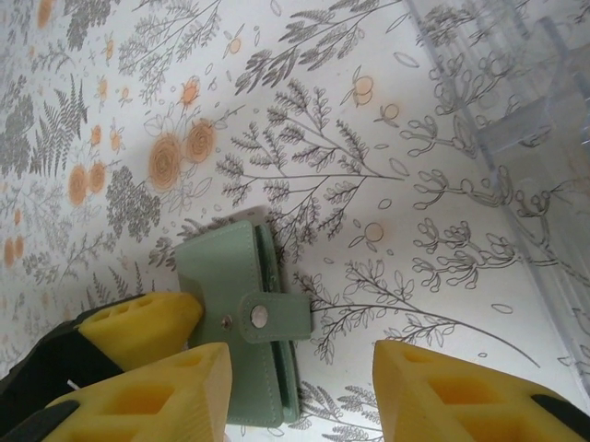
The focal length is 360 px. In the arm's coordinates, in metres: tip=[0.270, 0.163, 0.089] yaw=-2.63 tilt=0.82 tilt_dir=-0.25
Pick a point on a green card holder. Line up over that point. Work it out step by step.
Green card holder: pixel (226, 266)
Where the gripper would land: (410, 314)
Error right in the image ≈ -0.098 m
Error up in the image ≈ 0.020 m
Image right, in the arm's axes = (cos(yaw), sin(yaw)) = (cos(-2.63), sin(-2.63)) = (-0.872, -0.490)
Image up, in the arm's axes = (-sin(yaw), cos(yaw)) = (0.490, -0.872)
Move = error right · image right + error up · image up = -0.098 · (-0.872, -0.490) + 0.020 · (0.490, -0.872) = (0.095, 0.031) m
New position = tip + move = (0.270, 0.163) + (0.095, 0.031) = (0.365, 0.194) m
Distance to move = √(0.095² + 0.031²) = 0.100 m
Lined up before moving (within 0.02 m)? 0.100 ≥ 0.02, so no
